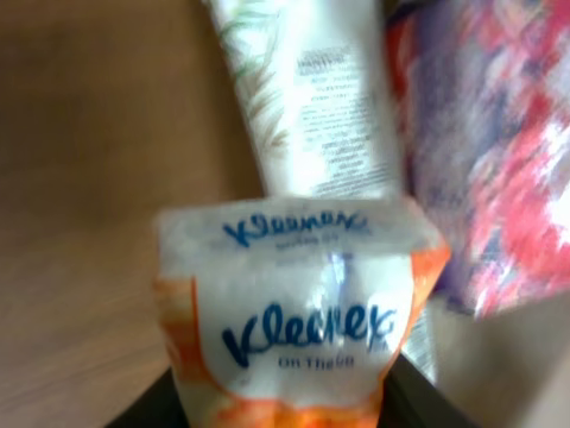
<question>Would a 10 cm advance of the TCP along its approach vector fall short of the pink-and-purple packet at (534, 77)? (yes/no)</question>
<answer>No</answer>
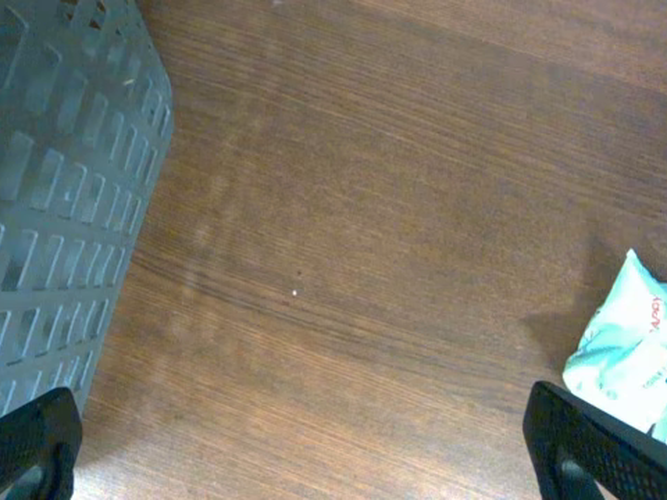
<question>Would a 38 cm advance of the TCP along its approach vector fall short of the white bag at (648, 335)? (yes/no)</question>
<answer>No</answer>
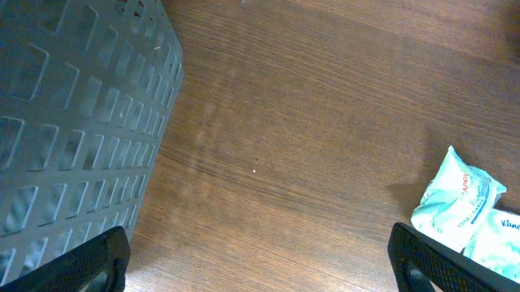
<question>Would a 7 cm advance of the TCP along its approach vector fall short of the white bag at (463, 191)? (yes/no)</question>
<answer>Yes</answer>
